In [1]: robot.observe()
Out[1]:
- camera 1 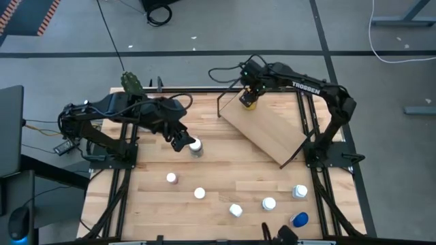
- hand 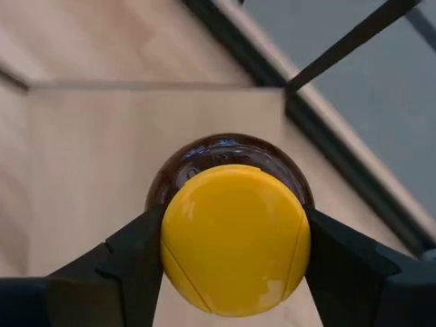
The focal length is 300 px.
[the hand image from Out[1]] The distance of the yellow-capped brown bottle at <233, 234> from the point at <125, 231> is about 30 millimeters.
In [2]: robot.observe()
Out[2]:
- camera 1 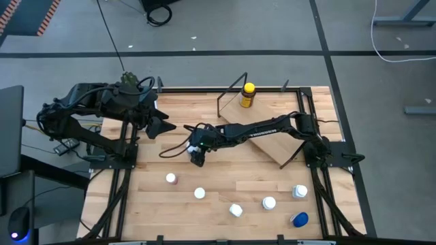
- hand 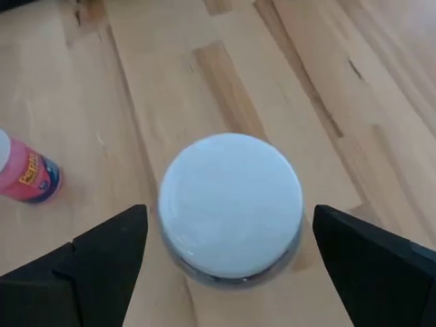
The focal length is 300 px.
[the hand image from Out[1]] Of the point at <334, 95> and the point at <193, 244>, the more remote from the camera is the point at <334, 95>.
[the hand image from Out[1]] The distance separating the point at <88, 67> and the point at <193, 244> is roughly 244 millimeters.
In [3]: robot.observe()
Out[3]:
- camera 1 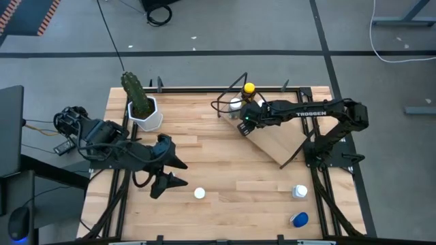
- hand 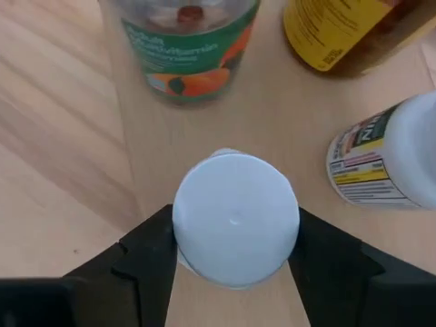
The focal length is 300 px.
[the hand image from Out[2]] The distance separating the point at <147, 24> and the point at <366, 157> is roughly 228 millimeters.
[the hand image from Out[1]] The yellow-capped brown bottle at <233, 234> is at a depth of 84 millimeters.
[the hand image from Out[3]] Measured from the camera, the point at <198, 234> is 88 millimeters away.
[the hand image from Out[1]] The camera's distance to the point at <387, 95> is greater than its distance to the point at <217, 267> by 258 millimeters.
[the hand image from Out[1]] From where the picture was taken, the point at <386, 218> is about 297 millimeters away.
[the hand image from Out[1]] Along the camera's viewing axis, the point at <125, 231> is 80 millimeters out.
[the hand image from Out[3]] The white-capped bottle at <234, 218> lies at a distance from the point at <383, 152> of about 83 millimeters.
